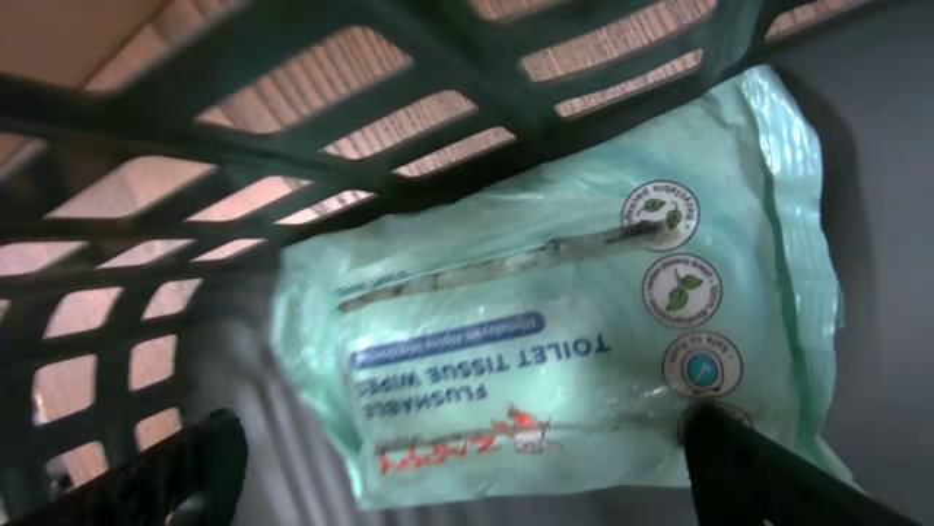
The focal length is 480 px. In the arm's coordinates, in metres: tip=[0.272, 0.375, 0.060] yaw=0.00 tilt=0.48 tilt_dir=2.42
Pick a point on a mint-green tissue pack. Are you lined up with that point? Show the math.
Mint-green tissue pack: pixel (511, 326)
Spot straight below the gripper: (486, 404)
Offset right in the picture ≈ 0.005 m
Offset up in the picture ≈ 0.018 m
Picture right, in the arm's axes = (cos(yaw), sin(yaw)) = (cos(0.00), sin(0.00)) = (1.000, 0.000)
Picture up, in the arm's axes = (-sin(yaw), cos(yaw)) = (0.000, 1.000)
Move = offset right × picture right + offset up × picture up = 0.005 × (1.000, 0.000) + 0.018 × (0.000, 1.000) = (0.005, 0.018) m
Target = tip + move = (0.272, 0.375) + (0.005, 0.018) = (0.277, 0.393) m
Length of the move = √(0.005² + 0.018²) = 0.019 m
Lined up (within 0.02 m)? 0.019 < 0.02, so yes
